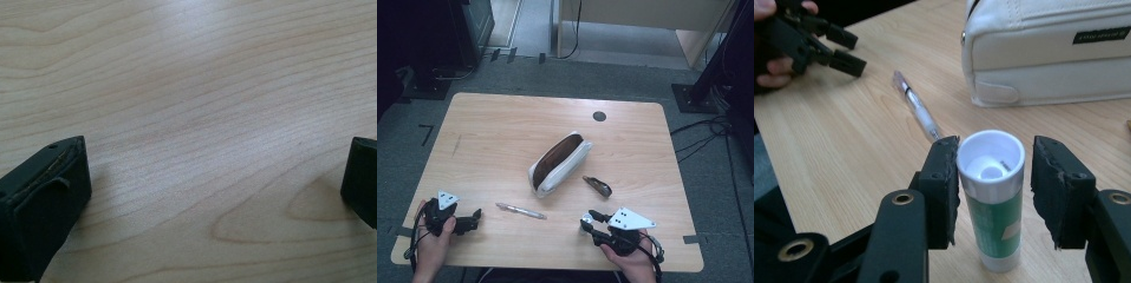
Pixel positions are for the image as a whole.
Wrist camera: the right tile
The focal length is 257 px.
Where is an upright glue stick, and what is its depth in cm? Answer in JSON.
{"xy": [992, 200], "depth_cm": 8.6}
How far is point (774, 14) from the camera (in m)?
0.27
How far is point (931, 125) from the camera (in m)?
0.25
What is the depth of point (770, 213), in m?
0.27
